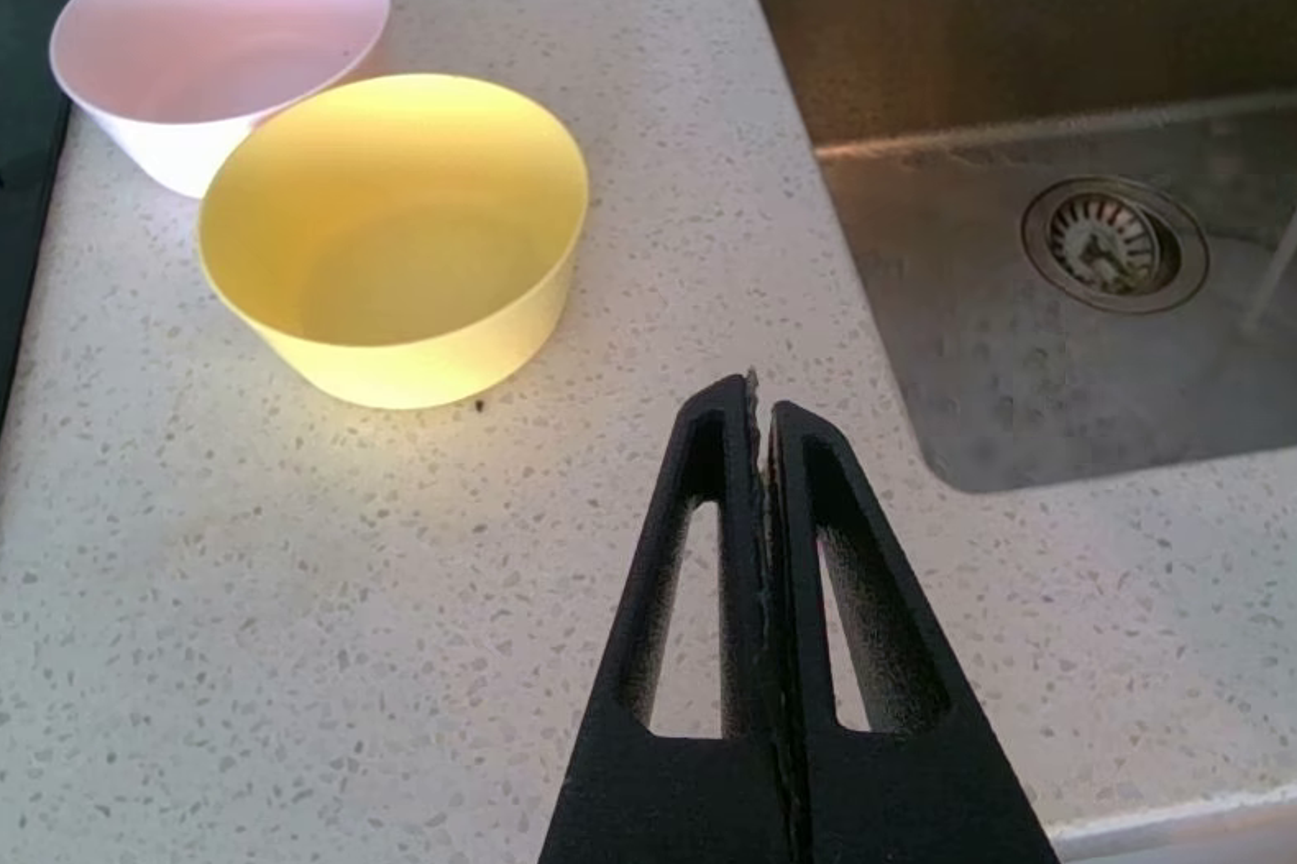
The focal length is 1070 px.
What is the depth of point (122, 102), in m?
0.407
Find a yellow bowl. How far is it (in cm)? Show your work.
Pixel: (399, 234)
Endpoints: (282, 357), (532, 101)
Span in pixels = √((532 − 282)² + (357 − 101)²) = 358 px
Real span ≈ 11.4 cm
Depth = focal length × real span / span in pixels = 1070 × 11.4 / 358 = 34.1 cm
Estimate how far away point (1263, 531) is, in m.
0.297
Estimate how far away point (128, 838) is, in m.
0.271
